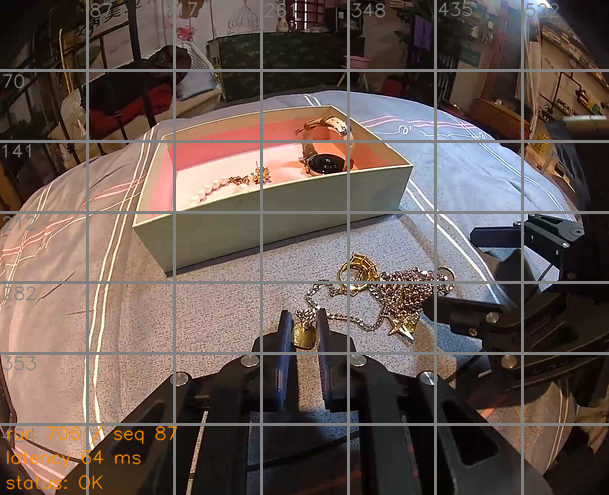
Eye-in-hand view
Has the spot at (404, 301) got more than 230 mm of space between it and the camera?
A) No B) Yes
A

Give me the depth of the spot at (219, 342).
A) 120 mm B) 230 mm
A

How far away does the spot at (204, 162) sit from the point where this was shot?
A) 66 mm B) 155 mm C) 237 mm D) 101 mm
C

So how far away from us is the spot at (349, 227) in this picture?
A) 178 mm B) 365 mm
A

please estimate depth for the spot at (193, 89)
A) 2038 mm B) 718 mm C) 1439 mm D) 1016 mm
D

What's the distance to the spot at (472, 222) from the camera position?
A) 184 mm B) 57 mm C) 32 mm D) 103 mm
A

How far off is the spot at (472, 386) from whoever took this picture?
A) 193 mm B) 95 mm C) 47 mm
B

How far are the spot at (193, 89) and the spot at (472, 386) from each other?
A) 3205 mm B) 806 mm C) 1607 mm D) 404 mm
C

